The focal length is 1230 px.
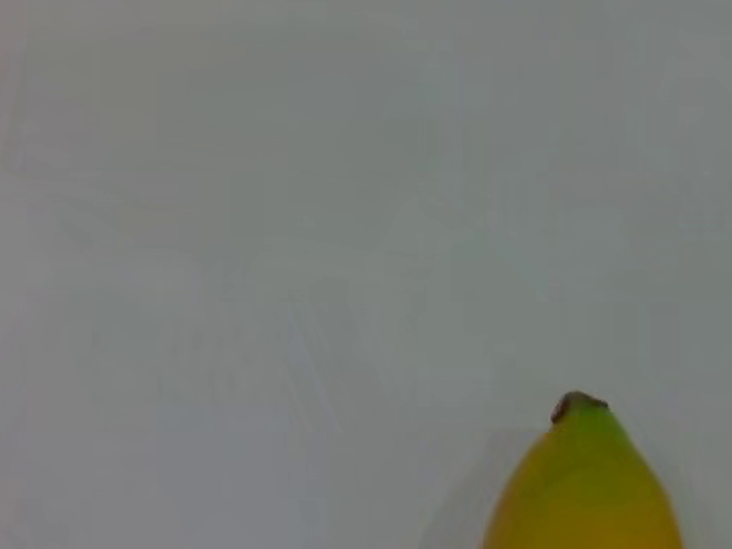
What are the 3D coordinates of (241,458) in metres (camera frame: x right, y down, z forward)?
(-0.024, 0.035, 0.236)

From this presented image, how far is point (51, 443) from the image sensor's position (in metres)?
0.239

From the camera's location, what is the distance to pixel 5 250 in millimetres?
265

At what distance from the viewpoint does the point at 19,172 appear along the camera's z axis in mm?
276

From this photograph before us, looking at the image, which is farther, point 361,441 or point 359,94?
point 359,94

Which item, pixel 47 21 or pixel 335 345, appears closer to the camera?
pixel 335 345

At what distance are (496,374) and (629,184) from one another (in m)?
0.055

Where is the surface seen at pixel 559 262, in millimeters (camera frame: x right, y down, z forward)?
(40, -3, 257)

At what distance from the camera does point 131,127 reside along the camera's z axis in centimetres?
28.2

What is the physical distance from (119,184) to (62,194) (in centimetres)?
1.3

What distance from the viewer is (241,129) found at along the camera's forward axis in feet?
0.918

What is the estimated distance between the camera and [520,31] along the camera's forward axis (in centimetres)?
29.1

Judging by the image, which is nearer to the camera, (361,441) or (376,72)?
(361,441)

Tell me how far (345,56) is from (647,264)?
0.086 m

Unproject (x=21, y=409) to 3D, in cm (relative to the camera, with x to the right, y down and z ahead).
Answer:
(-6.9, 2.7, 24.4)

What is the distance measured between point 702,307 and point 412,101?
7.9cm

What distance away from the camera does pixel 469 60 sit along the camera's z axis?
0.287 m

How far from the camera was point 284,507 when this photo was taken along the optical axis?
0.756 ft

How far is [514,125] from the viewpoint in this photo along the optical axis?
277 millimetres

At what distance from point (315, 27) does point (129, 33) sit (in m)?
0.045

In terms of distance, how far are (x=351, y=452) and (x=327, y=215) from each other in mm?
56
